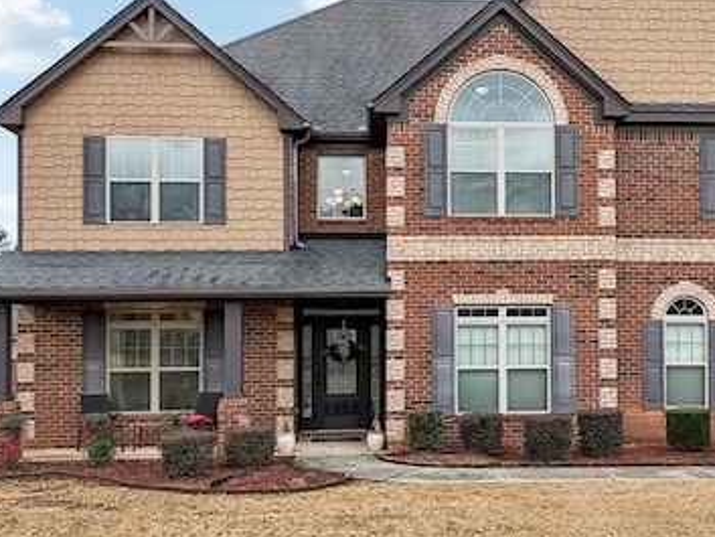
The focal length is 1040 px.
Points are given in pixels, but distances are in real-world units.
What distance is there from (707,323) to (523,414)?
3.71 m

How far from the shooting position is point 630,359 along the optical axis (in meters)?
17.9

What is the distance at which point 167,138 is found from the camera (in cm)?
1837

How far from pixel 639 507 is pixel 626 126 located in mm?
7566

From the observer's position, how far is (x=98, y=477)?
15427 mm

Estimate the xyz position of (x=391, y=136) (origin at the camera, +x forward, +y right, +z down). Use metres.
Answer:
(17.48, 0.58, -2.23)

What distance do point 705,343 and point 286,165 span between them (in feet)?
26.5

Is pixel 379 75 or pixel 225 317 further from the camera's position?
pixel 379 75

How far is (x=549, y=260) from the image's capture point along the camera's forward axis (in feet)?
57.2

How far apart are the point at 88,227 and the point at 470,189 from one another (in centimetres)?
664

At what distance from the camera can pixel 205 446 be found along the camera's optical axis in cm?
1545

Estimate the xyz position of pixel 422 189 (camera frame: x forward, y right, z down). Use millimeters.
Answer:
(17529, 1098, -1340)

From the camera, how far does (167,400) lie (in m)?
18.5

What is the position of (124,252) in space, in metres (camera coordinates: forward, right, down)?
(18.49, -3.99, -0.30)

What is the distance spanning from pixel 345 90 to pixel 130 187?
15.2 ft

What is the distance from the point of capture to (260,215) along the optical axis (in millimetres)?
18533

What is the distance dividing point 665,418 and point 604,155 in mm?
4646

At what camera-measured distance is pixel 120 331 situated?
18.5 metres

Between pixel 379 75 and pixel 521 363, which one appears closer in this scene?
pixel 521 363

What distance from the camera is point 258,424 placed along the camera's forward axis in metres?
17.2
